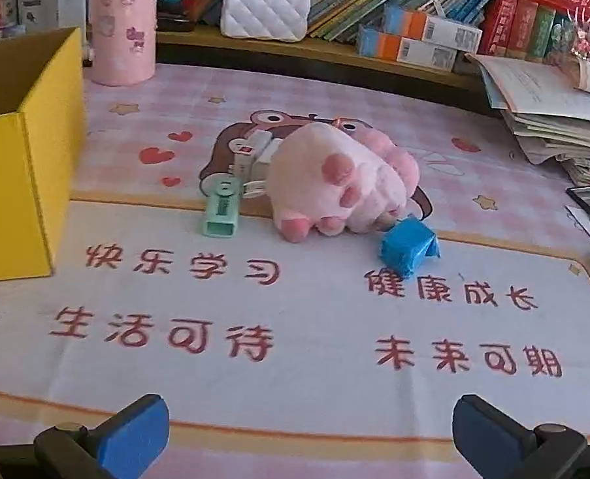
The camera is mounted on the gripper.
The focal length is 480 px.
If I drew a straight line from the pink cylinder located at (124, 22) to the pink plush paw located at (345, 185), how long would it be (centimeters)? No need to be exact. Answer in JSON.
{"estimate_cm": 40}
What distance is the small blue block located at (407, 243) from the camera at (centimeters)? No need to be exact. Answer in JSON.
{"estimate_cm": 35}
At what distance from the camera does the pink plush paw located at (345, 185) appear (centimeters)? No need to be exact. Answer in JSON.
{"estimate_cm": 34}
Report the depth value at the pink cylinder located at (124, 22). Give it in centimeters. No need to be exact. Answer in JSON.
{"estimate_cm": 55}
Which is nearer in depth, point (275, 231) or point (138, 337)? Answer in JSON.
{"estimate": "point (138, 337)"}
